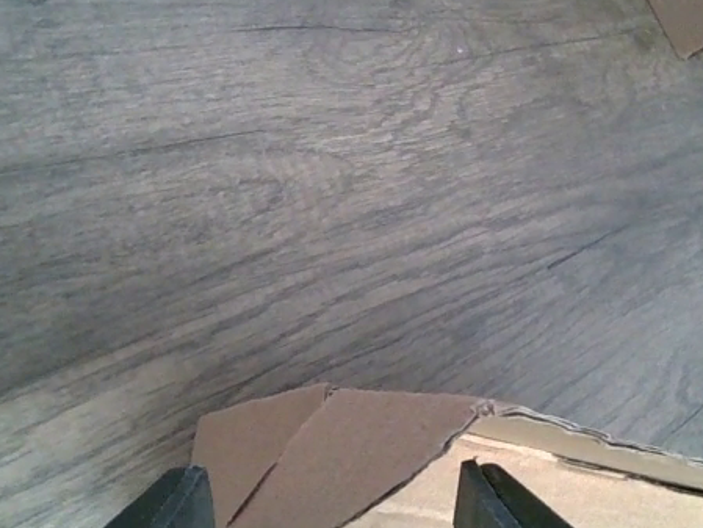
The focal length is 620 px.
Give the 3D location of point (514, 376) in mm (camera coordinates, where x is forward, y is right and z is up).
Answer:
(272, 72, -50)

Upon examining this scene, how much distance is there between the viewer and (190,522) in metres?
0.08

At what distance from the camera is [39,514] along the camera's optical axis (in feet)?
0.56

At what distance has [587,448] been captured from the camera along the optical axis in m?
0.15

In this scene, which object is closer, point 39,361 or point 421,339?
point 39,361

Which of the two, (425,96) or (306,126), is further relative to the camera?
(425,96)

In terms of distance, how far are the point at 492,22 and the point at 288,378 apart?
0.742 ft

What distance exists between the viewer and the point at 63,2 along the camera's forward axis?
21.9 cm

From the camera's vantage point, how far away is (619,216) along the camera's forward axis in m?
0.34

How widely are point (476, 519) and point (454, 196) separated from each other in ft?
0.71

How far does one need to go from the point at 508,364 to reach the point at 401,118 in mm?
120

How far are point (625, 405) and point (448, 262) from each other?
0.390 ft

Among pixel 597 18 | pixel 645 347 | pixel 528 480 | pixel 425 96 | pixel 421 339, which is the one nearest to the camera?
pixel 528 480

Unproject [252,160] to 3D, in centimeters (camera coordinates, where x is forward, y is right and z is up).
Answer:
(23.8, -3.8, 4.0)

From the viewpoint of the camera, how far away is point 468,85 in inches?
12.21

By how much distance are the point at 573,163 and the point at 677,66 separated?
0.487 ft

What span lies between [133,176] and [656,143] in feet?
1.02

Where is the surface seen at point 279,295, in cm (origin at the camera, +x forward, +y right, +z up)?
(22.8, -2.7, -1.2)

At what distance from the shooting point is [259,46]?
0.838ft

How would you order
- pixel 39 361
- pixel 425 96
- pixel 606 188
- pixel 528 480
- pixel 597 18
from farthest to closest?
pixel 597 18 > pixel 606 188 > pixel 425 96 > pixel 39 361 > pixel 528 480

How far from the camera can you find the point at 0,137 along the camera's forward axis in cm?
19.5

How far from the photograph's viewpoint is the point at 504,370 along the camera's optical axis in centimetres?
27.0

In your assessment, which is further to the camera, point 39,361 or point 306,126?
point 306,126
